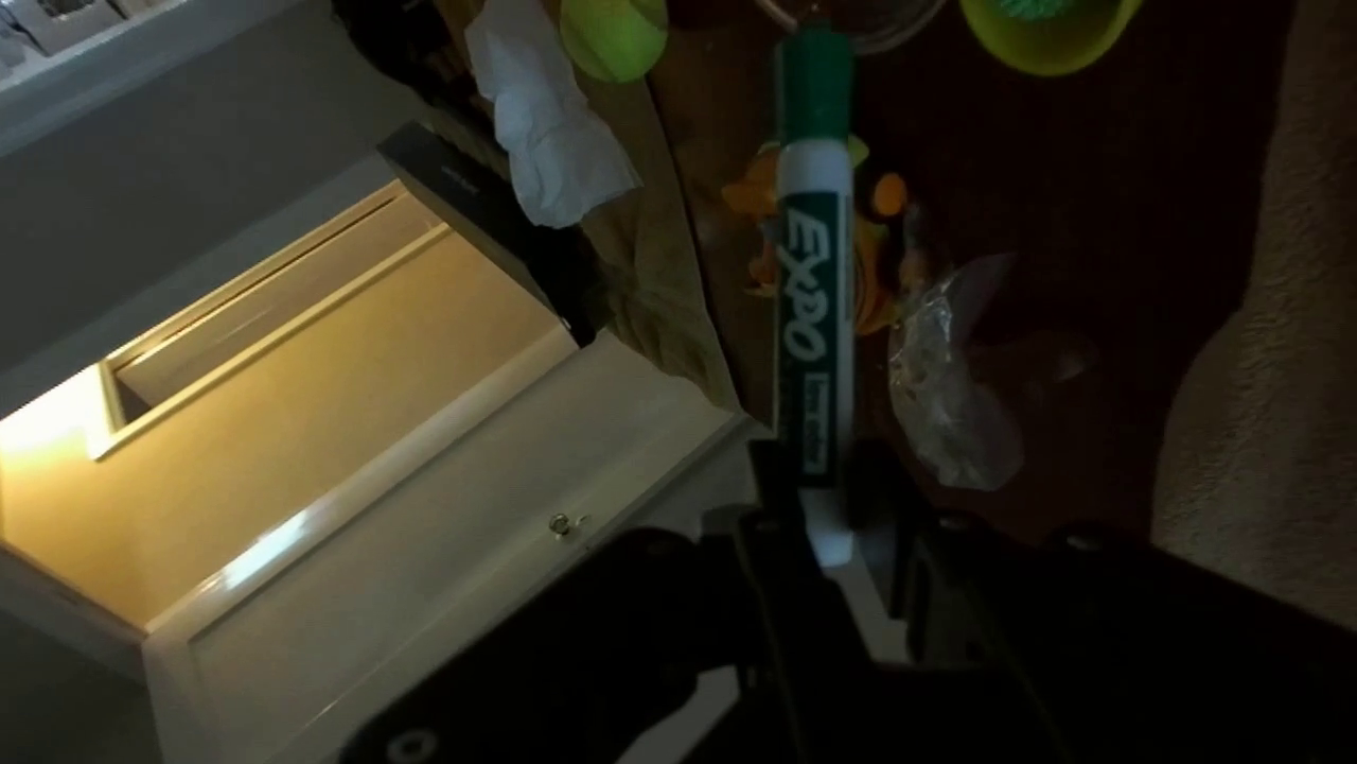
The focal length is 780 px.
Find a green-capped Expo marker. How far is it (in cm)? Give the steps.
Pixel: (812, 51)
Opposite edges: (777, 296), (851, 296)
Size in the image = 851 − 777 = 74 px
Actual size ≈ 1.5 cm
Distance from the camera = focal length × actual size ÷ size in the image = 780 × 1.5 ÷ 74 = 15.8 cm
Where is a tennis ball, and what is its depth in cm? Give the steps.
Pixel: (615, 30)
Opposite edges: (562, 41), (666, 41)
Size in the image = 666 − 562 = 104 px
Actual size ≈ 5.9 cm
Distance from the camera = focal length × actual size ÷ size in the image = 780 × 5.9 ÷ 104 = 44.2 cm
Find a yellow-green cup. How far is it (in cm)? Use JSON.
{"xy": [1053, 46], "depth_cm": 25.6}
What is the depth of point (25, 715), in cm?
206.0
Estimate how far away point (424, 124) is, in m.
1.03
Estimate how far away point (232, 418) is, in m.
3.09
